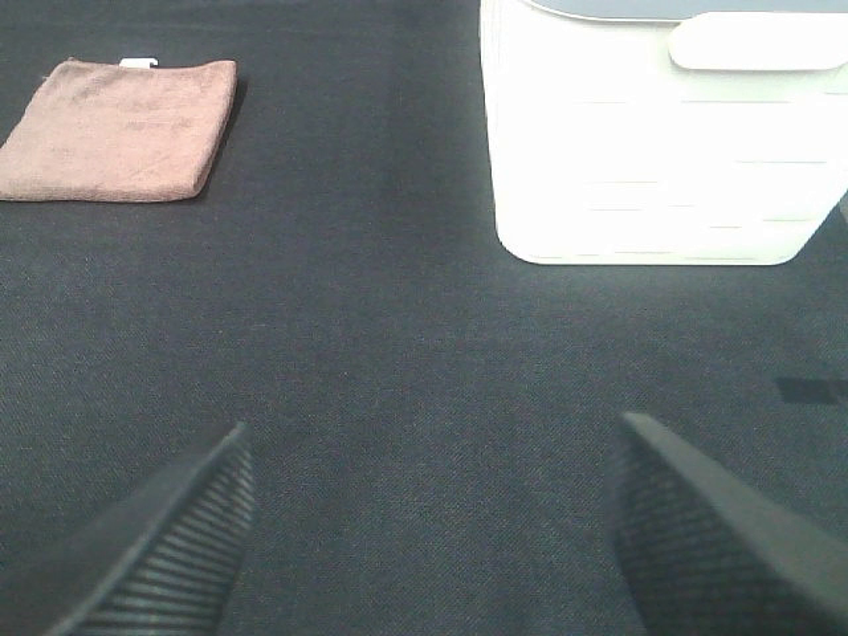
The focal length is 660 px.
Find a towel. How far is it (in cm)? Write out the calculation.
Location: (107, 131)
Edge pixels: (14, 129), (222, 132)
Apparent span = √((222 − 14)² + (132 − 129)²) = 208 px
Actual span ≈ 16.9 cm
Distance = focal length × actual span ÷ apparent span = 660 × 16.9 ÷ 208 = 53.6 cm
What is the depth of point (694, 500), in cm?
8.8
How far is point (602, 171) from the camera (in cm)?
39.3
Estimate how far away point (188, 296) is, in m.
0.447
